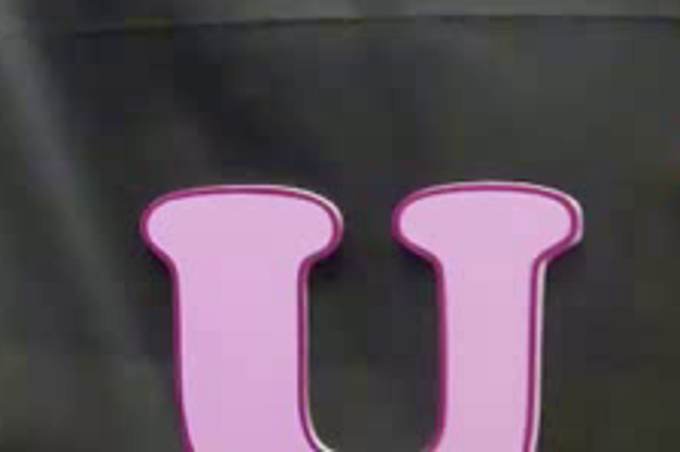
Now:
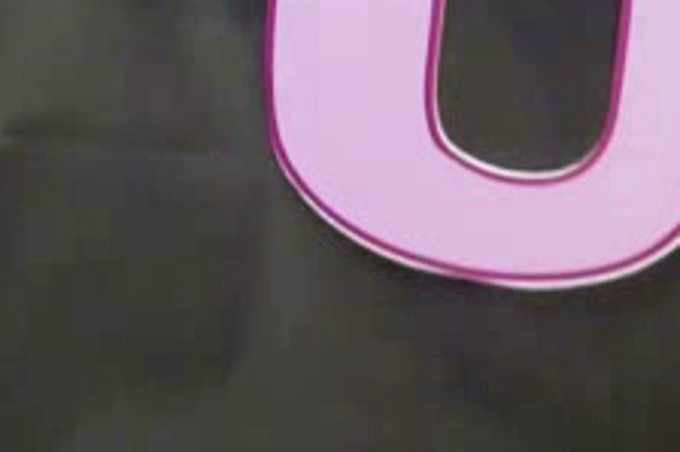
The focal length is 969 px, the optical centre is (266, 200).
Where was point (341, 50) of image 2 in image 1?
[232, 381]
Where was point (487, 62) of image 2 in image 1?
[344, 380]
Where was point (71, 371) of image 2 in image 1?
out of view
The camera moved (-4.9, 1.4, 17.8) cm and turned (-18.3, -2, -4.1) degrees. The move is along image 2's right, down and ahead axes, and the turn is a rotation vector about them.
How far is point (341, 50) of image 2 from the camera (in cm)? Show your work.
Same point in image 1: (232, 381)
Lens distortion: too large to triangulate
Estimated depth ~ 57.9 cm
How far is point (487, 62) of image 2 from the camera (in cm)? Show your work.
Same point in image 1: (344, 380)
Lens distortion: too large to triangulate
Estimated depth ~ 55.6 cm
